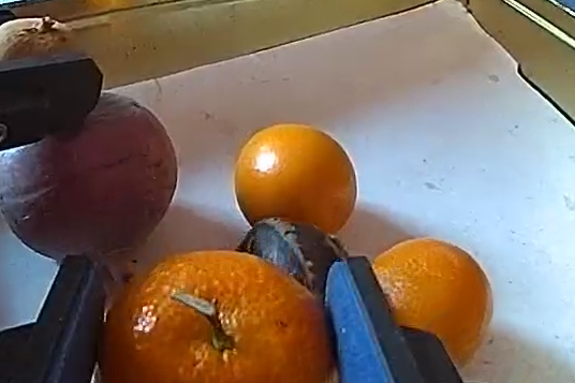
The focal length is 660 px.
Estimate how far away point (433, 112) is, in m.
0.257
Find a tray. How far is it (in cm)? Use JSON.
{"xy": [498, 127], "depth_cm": 25.3}
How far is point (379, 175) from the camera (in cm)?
22.7
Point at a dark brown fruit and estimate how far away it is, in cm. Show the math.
Pixel: (92, 190)
Edges: (12, 230), (170, 142)
Size in the image = √((170 - 12)² + (230 - 142)²) = 181 px
Real size ≈ 4.8 cm
Depth = focal length · real size / size in the image = 660 · 4.8 / 181 = 17.5 cm
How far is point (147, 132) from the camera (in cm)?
17.3
